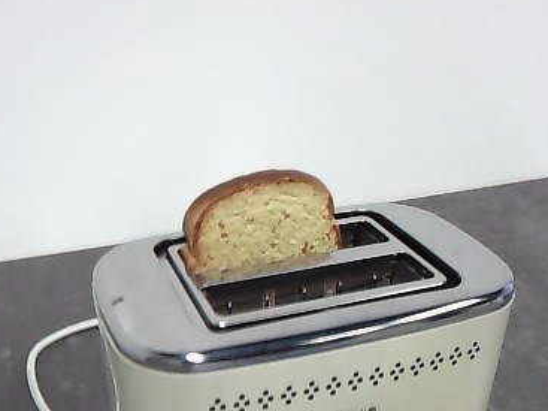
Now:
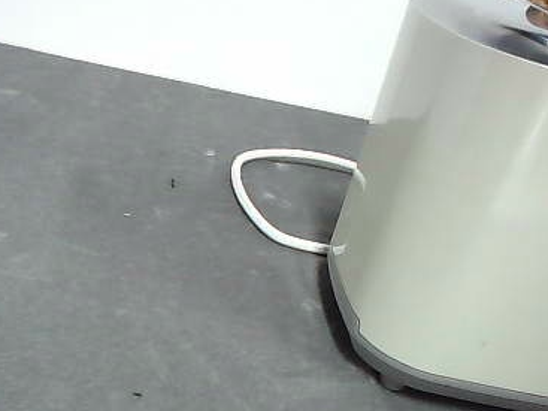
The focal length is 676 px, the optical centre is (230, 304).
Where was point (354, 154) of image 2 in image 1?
hidden
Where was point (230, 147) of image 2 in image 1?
[23, 337]
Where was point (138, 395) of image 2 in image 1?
out of view
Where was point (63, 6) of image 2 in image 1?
out of view
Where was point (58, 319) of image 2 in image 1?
out of view
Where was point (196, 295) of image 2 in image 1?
out of view
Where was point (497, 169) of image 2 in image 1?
out of view
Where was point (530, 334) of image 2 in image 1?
out of view
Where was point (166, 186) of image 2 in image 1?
out of view
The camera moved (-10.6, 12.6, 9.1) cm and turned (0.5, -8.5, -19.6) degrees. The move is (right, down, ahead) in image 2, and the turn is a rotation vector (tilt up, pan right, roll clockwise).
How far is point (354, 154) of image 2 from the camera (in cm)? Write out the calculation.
Same point in image 1: hidden, so can't triangulate
Depth ≈ 65.8 cm
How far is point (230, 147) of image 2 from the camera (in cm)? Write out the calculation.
Same point in image 1: (23, 337)
Lens distortion: small
With the camera's turn undone = (23, 337) rotated by (-0.5, 8.5, 19.6) degrees = (127, 289)
Disparity in y = 289 - 147 = 142 px
Pixels from centre = 289 - 304 = -15 px
Depth = (focal length × move down - pixels from centre × move ahead) / disparity = (676 × 12.6 - (-15) × 9.1) / 142 = (8517.6 - (-136.5)) / 142 = 8654.1 / 142 = 60.9 cm
